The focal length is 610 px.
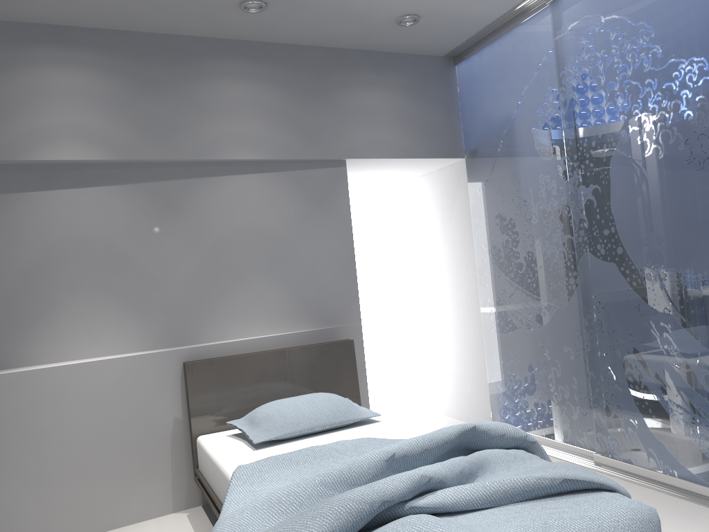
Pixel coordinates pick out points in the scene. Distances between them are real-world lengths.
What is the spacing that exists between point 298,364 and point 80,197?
1.56 metres

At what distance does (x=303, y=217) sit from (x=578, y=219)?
1.68 m

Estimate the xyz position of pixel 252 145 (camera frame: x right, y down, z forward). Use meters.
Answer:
(-0.64, -0.75, 3.82)

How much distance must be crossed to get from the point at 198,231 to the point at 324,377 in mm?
1168

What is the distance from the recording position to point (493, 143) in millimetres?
4167

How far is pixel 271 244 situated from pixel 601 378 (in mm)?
2098

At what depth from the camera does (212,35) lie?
3.72 m

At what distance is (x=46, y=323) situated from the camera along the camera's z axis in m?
3.35

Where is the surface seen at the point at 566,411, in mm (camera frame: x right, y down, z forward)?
(1286, 879, 3722)

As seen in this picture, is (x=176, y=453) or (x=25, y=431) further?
(x=176, y=453)

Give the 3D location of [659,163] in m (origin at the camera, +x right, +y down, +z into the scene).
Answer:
(1.47, -0.50, 2.97)

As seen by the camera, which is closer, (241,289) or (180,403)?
(180,403)

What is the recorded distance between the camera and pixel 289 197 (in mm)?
3949

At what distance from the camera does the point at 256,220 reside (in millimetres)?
3855

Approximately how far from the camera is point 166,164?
3.66 m

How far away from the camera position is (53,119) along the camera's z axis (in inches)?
132

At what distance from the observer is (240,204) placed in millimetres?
3820

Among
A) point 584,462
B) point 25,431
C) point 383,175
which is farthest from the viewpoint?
point 383,175

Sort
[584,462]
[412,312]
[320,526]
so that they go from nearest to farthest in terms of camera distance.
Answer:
[320,526] < [584,462] < [412,312]

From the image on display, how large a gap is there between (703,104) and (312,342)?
248cm

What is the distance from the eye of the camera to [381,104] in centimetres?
423

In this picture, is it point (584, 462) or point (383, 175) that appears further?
point (383, 175)

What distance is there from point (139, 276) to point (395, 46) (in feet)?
7.44
